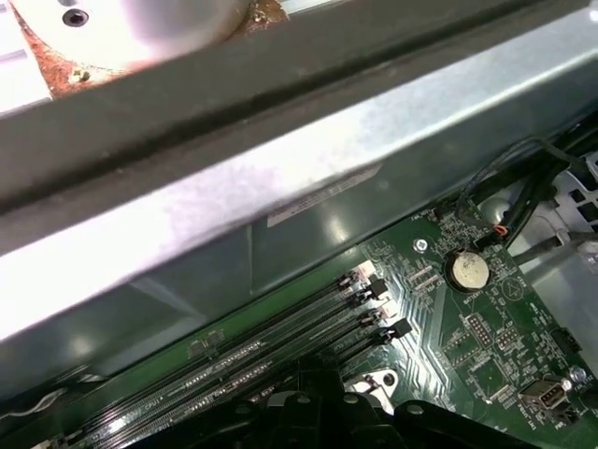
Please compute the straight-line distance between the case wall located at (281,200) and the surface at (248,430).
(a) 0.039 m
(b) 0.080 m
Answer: b
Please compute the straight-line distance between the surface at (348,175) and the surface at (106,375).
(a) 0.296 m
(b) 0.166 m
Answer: b
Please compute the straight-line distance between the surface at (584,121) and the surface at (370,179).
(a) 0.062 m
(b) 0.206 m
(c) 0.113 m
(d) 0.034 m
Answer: b
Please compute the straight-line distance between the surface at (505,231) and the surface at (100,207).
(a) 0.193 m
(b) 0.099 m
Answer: a
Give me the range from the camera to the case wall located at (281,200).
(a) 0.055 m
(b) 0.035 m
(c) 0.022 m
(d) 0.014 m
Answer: b
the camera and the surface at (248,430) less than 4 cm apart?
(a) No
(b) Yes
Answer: a
